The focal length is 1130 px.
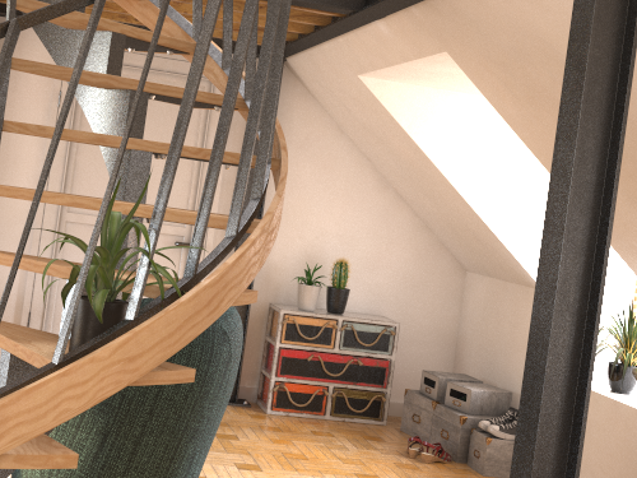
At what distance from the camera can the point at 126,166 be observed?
13.5 ft

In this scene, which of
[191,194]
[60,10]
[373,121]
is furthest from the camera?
[191,194]

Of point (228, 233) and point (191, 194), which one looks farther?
point (191, 194)

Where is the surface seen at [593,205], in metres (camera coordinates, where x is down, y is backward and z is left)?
(-0.09, -3.14, -0.75)

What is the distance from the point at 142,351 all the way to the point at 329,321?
4409mm

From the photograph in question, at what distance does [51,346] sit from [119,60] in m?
1.41

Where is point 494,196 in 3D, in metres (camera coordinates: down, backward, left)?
(-0.26, -6.84, -1.06)

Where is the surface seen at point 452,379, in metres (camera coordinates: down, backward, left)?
(0.89, -7.31, -0.85)

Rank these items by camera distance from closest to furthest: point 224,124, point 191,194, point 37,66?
1. point 224,124
2. point 37,66
3. point 191,194

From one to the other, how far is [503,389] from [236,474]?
210cm

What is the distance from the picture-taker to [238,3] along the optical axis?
234 inches

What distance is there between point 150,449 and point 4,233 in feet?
11.3

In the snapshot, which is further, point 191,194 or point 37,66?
point 191,194

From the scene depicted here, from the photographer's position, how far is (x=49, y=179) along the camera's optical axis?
7.38 meters

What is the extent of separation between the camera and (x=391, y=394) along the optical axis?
26.6 ft

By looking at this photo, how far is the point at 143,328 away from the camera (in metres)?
3.17

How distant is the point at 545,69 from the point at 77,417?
7.43ft

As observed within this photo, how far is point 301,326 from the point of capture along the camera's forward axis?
750 centimetres

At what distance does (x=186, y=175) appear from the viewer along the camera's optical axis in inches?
300

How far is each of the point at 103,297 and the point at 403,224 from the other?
4.97 metres

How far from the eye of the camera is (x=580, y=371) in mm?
3150

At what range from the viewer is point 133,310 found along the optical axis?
322 centimetres

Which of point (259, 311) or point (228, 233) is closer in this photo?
point (228, 233)
